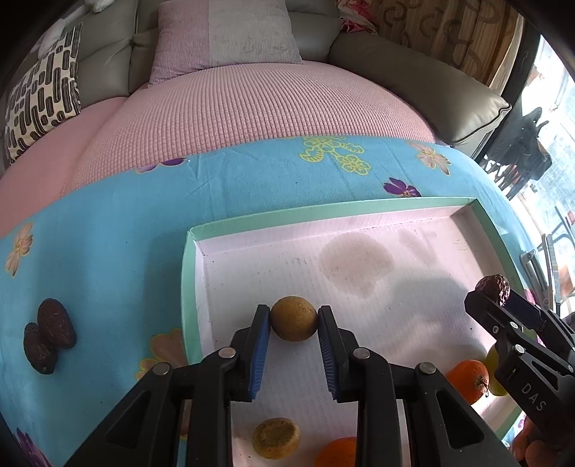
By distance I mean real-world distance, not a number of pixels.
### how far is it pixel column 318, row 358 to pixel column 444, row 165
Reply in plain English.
The segment joining pixel column 318, row 358 and pixel column 444, row 165 has a length of 32.3 centimeters.

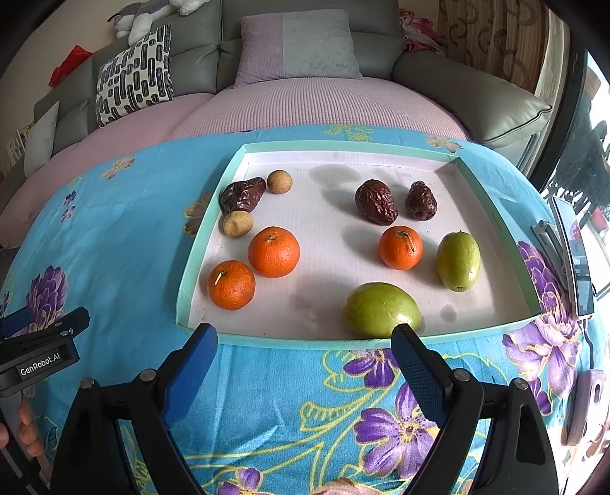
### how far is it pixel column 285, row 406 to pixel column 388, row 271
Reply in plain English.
The segment joining pixel column 285, row 406 and pixel column 388, row 271 has a length of 12.8 centimeters.

